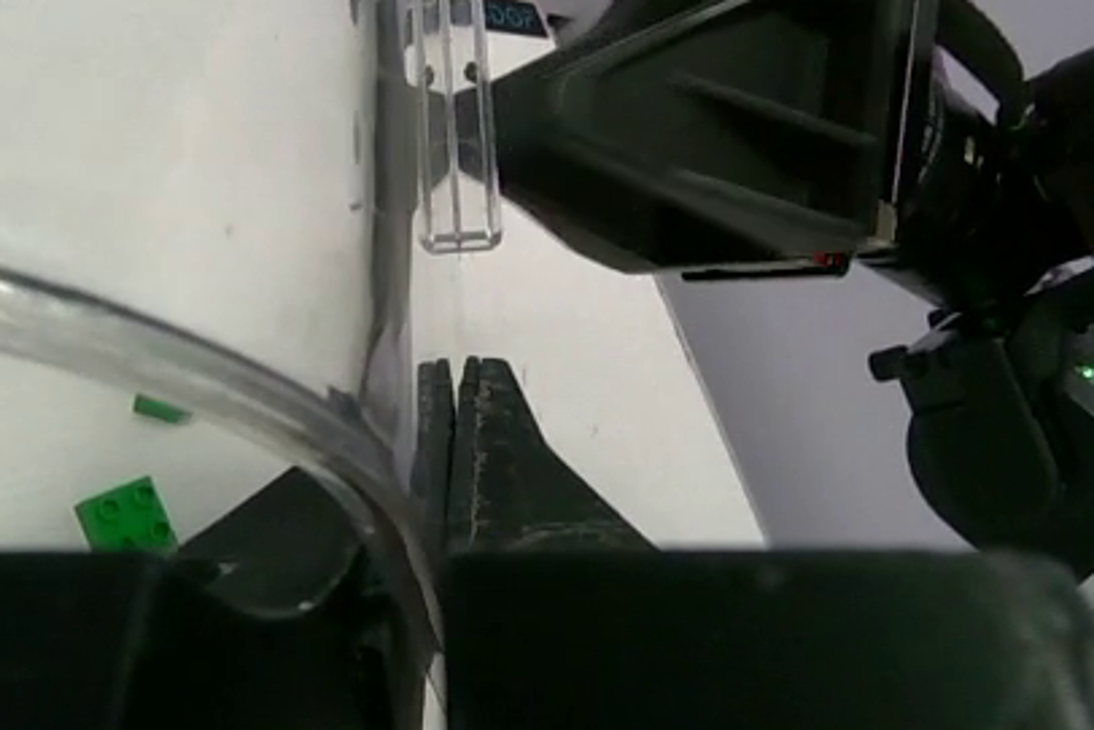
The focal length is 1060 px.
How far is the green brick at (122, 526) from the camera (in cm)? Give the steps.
True span ≈ 3.0 cm
Edges: (89, 540), (162, 511)
Span in the image = sqrt((162 - 89)^2 + (540 - 511)^2) = 79 px
Distance from the camera = focal length * true span / span in the image = 1060 * 3.0 / 79 = 40.3 cm
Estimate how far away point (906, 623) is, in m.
0.033
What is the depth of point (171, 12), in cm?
58.9
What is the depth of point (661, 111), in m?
0.207
